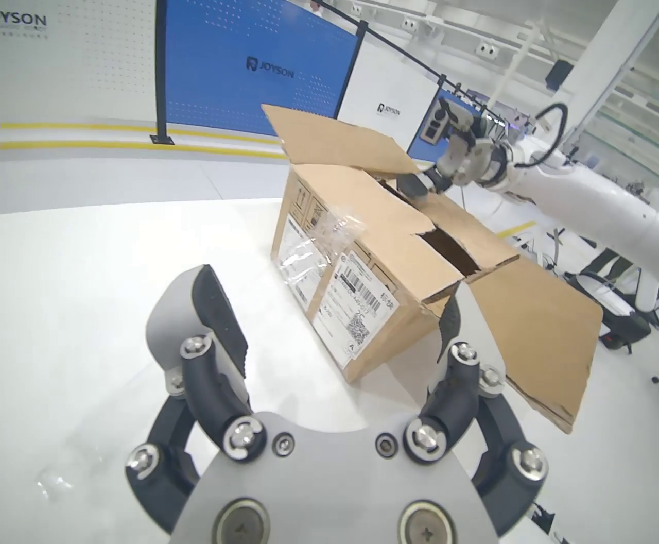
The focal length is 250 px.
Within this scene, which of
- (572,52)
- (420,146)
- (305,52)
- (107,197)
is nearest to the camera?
(107,197)

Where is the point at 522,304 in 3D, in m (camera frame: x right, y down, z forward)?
(0.192, 0.033, 0.246)

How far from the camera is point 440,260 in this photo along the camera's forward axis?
0.26 metres

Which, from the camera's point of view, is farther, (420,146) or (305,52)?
(420,146)

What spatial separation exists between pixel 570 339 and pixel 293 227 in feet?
1.05

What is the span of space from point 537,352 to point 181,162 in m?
2.08

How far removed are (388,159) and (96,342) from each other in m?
0.49

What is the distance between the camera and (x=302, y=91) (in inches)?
81.25

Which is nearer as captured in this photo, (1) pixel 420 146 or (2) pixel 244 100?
(2) pixel 244 100

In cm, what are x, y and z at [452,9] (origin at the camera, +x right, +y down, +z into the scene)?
(245.8, -553.7, 466.7)

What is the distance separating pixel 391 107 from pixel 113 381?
3.27m

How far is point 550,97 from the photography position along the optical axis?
175.02 inches

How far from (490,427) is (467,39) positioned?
23.905 feet

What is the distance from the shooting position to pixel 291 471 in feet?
0.18

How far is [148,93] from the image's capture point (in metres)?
1.52

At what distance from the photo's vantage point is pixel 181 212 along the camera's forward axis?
408 millimetres

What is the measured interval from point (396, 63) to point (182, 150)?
7.050ft

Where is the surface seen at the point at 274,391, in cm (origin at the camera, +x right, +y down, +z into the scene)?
(-6.7, 13.2, 26.8)

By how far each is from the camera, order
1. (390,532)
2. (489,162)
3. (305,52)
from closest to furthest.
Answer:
(390,532) → (489,162) → (305,52)

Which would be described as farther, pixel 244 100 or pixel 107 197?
pixel 244 100

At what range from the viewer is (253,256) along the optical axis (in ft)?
1.30

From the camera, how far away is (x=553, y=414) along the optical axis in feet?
0.46

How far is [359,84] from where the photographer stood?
230.0cm
